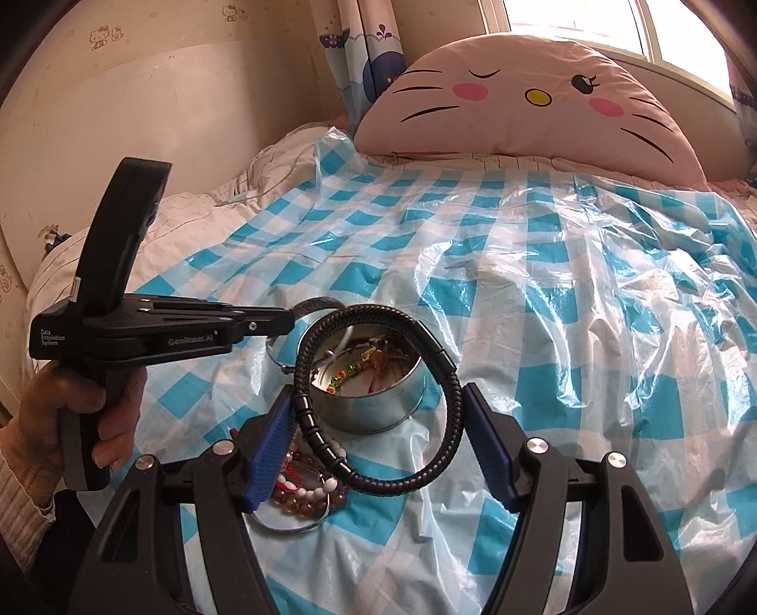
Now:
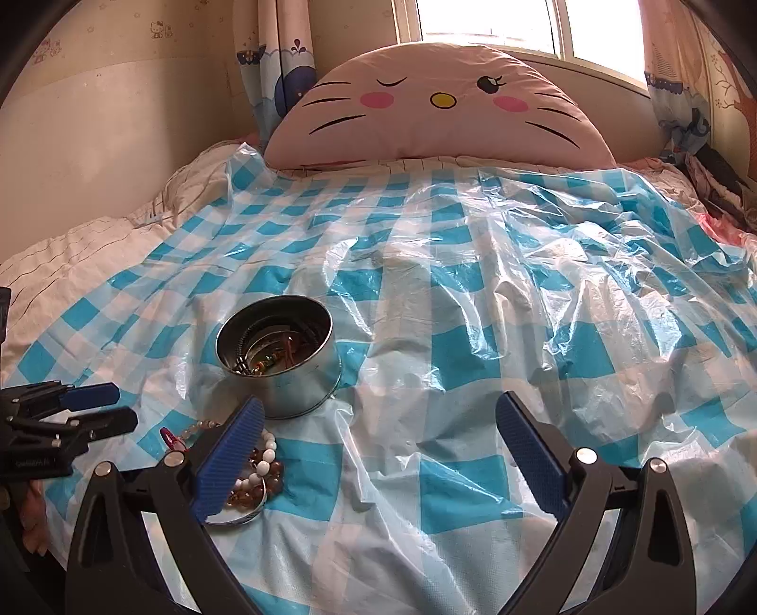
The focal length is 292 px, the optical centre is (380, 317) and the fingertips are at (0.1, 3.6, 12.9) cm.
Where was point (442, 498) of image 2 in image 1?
[495, 542]
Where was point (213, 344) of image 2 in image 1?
[294, 343]
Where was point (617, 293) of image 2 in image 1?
[702, 346]
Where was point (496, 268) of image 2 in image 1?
[592, 301]
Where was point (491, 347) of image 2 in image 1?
[576, 393]
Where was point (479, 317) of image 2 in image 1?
[569, 355]
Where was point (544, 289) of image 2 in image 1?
[635, 330]
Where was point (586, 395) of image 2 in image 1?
[652, 457]
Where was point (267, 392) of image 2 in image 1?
[345, 403]
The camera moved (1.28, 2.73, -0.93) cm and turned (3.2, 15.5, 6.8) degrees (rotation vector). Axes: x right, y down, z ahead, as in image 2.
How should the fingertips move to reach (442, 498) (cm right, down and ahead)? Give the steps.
Same point in image 1: (495, 542)
Lens distortion: too large to triangulate
Estimated depth ≈ 13.6 cm
Right of the camera ≈ 3.4 cm
Down from the camera ≈ 10.0 cm
Offset = (right, down, depth) − fingertips = (3.4, 10.0, 13.6) − (0.1, 3.6, 12.9) = (3.3, 6.4, 0.7) cm
Between the fingers? no
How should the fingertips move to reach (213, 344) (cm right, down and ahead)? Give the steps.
Same point in image 1: (294, 343)
Lens distortion: too large to triangulate
Estimated depth ≈ 25.4 cm
Right of the camera ≈ -16.5 cm
Down from the camera ≈ 2.7 cm
Offset = (right, down, depth) − fingertips = (-16.5, 2.7, 25.4) − (0.1, 3.6, 12.9) = (-16.6, -0.9, 12.5) cm
Between the fingers? no
